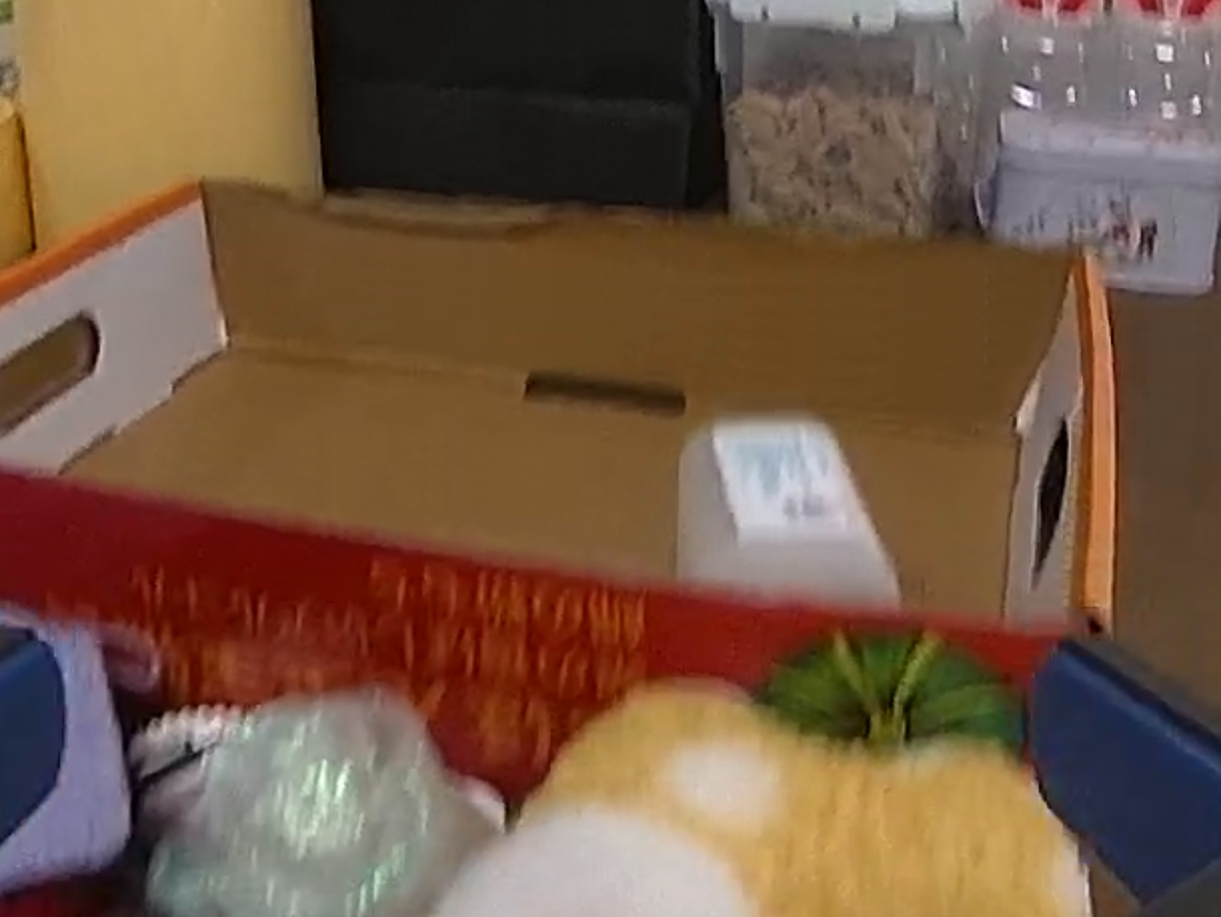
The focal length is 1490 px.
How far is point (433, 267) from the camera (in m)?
0.54
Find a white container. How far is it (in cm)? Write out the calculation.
Position in the image: (845, 53)
Edges: (723, 84), (977, 102)
Apparent span = √((977 - 723)² + (102 - 84)²) = 255 px
True span ≈ 11.7 cm
Distance = focal length × true span / apparent span = 1490 × 11.7 / 255 = 68.4 cm
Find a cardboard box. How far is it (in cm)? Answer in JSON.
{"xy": [289, 441], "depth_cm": 50.4}
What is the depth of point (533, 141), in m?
0.73
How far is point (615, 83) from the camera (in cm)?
70.4
